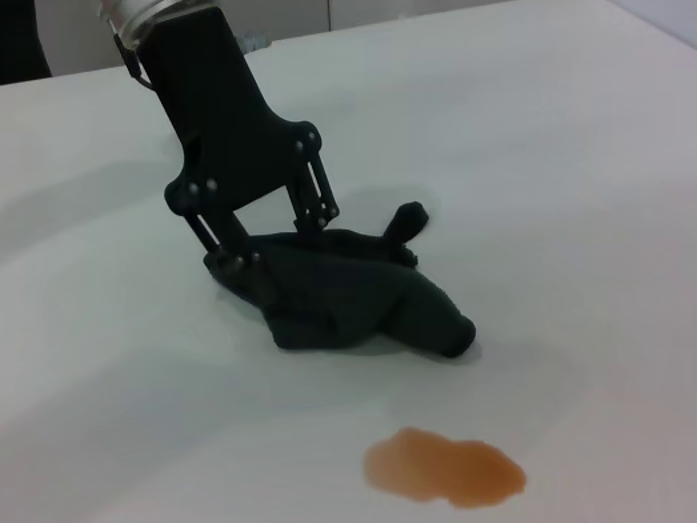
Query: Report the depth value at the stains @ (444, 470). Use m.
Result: The distance between the lens and the stains @ (444, 470) is 0.34 metres.
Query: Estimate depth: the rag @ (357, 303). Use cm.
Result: The rag @ (357, 303) appears at a camera distance of 38 centimetres.
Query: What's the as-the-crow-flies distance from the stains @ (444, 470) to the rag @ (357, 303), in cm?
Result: Straight-line distance, the stains @ (444, 470) to the rag @ (357, 303): 9 centimetres.
